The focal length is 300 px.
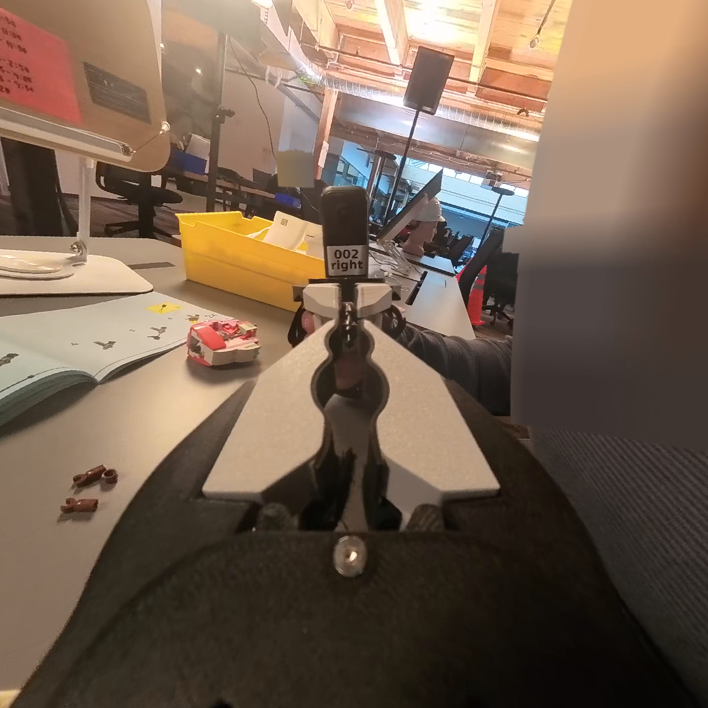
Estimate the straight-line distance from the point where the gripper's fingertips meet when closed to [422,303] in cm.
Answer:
70.5

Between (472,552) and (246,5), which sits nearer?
(472,552)

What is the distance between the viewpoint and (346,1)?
4.064 meters

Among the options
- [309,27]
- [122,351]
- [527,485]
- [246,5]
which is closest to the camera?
[527,485]

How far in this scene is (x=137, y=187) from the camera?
2.382 metres

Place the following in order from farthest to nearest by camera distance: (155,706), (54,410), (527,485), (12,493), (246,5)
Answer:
(246,5) → (54,410) → (12,493) → (527,485) → (155,706)

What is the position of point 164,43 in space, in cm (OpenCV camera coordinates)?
(-306.0, -502.0, 480.0)

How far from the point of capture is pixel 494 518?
0.059 metres

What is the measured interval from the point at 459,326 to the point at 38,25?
0.764 meters

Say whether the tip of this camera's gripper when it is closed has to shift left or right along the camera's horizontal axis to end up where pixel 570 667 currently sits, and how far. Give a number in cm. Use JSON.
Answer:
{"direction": "right", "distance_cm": 2.9}

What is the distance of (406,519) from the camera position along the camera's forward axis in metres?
0.082

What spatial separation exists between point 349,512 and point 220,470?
155 millimetres

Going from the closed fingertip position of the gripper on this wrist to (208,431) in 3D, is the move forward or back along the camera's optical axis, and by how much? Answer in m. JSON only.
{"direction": "back", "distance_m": 0.075}

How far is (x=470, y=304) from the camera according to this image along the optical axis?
138.78 inches

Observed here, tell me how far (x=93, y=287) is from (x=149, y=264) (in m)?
0.168

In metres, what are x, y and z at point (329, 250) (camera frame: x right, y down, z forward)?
(-0.024, -0.102, 0.291)

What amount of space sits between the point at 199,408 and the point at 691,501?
31.0cm

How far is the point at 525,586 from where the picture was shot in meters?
0.047

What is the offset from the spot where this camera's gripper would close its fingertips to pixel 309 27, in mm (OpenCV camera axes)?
(-651, -4727, 4162)

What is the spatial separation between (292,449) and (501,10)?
568.0cm

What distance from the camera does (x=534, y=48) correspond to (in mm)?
3914

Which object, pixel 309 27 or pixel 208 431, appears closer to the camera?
pixel 208 431

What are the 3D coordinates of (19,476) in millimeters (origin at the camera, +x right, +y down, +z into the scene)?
(-181, 66, 161)

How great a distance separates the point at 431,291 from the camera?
105.5 cm

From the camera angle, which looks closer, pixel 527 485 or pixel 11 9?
pixel 527 485

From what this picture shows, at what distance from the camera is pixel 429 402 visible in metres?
0.087

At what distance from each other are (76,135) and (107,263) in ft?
0.593
